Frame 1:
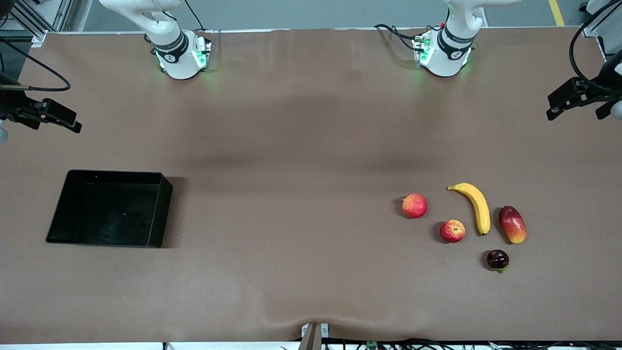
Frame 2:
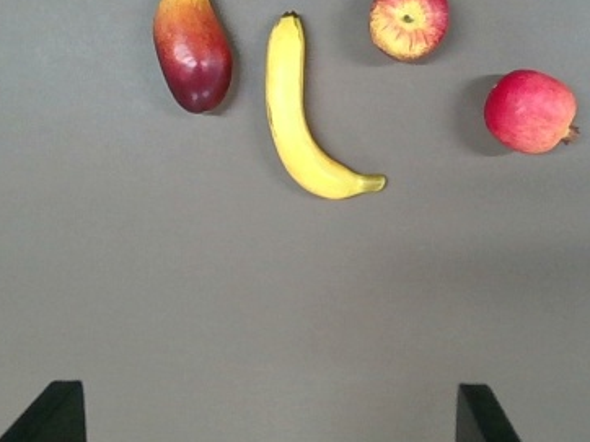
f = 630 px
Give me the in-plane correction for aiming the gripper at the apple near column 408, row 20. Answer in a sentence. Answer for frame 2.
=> You point straight at the apple near column 408, row 20 after moving 96mm to the right and 166mm up.
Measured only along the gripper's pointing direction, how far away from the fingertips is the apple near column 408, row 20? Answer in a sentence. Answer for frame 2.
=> Ignoring sideways offset, the apple near column 408, row 20 is ahead of the fingertips along the tool axis by 407mm.
